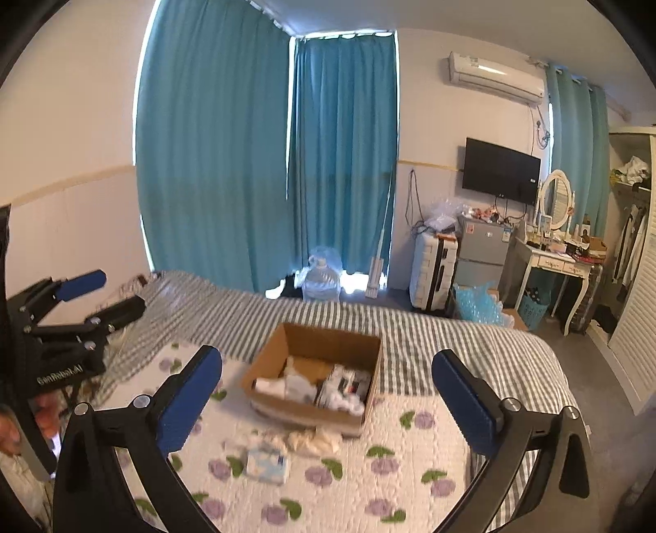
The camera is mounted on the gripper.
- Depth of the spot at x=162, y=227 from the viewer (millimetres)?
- roughly 973 millimetres
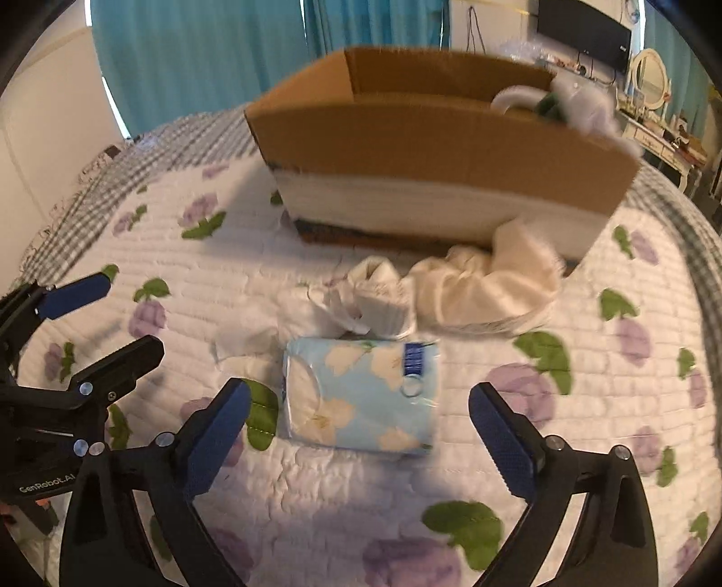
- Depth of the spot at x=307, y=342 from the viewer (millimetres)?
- roughly 129 millimetres
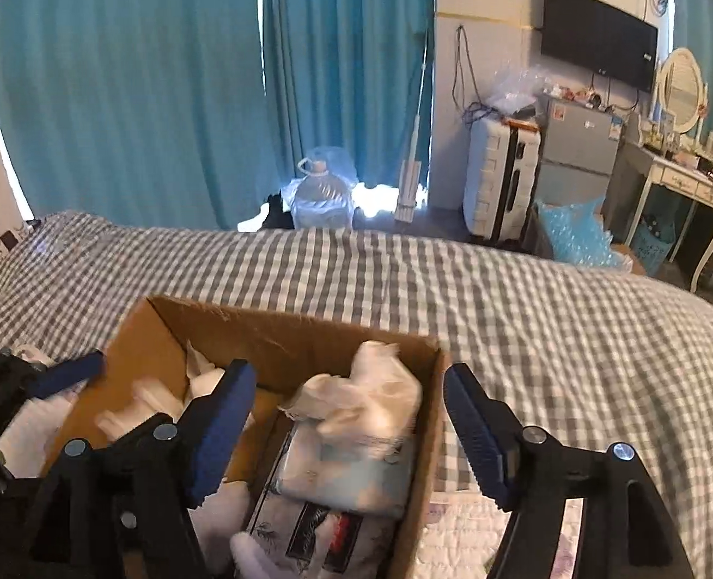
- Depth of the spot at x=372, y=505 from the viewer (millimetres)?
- roughly 151 millimetres
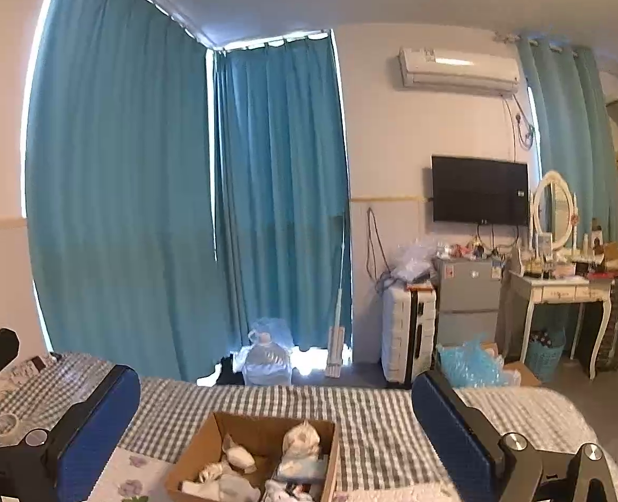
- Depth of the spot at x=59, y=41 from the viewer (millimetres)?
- roughly 778 millimetres
